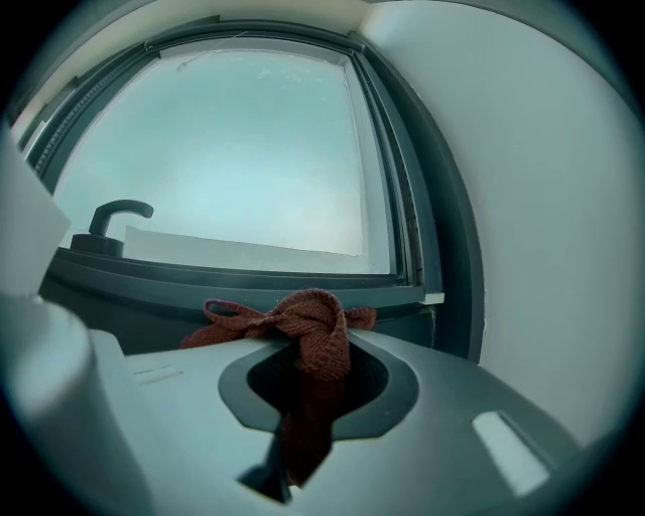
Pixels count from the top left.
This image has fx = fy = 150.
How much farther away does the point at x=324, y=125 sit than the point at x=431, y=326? ~101 mm
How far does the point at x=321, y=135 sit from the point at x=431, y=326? ~336 mm
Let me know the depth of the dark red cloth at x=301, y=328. ~84 mm
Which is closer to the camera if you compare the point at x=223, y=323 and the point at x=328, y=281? The point at x=223, y=323
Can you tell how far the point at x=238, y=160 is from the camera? ~182 mm
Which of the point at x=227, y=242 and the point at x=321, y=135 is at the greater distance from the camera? The point at x=321, y=135
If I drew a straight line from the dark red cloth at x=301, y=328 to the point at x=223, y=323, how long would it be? ~57 mm
